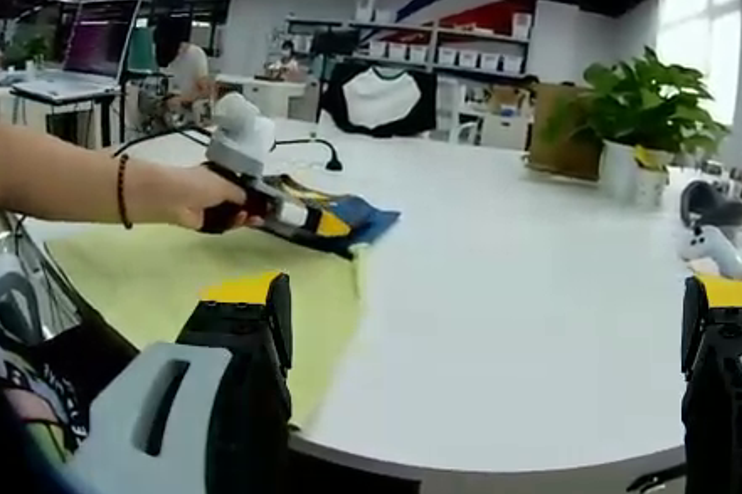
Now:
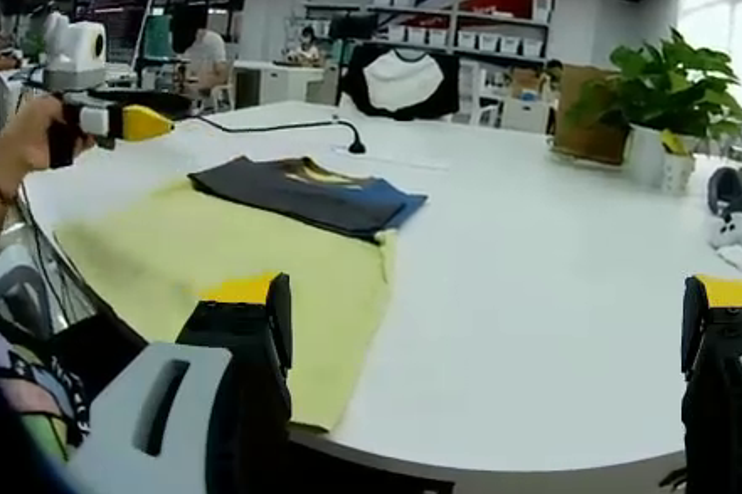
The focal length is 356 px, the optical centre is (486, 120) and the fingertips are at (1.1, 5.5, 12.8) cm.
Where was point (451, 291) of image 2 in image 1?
[421, 303]
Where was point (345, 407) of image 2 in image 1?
[319, 408]
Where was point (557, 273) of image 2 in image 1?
[527, 286]
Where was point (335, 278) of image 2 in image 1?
[309, 289]
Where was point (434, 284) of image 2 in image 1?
[405, 297]
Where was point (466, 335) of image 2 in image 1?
[435, 344]
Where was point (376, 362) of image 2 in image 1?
[349, 368]
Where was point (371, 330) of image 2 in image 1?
[343, 339]
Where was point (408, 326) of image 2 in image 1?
[378, 335]
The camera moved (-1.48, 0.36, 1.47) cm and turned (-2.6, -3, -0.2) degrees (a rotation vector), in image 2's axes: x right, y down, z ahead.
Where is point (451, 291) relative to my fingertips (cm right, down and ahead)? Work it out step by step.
Match in image 1: (421, 303)
Lens distortion: too large to triangulate
Estimated depth ≈ 29.7 cm
Right of the camera ≈ -3.2 cm
Down from the camera ≈ 15.7 cm
Offset = (right, down, depth) − fingertips = (-3.2, 15.7, 29.7) − (1.1, 5.5, 12.8) = (-4.3, 10.2, 16.9) cm
Between the fingers? no
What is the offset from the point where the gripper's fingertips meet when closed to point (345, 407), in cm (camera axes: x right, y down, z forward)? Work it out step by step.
Match in image 1: (319, 408)
Lens distortion: too large to triangulate
Estimated depth ≈ 14.6 cm
Right of the camera ≈ -8.3 cm
Down from the camera ≈ 17.0 cm
Offset = (right, down, depth) − fingertips = (-8.3, 17.0, 14.6) − (1.1, 5.5, 12.8) = (-9.4, 11.5, 1.8) cm
Between the fingers? no
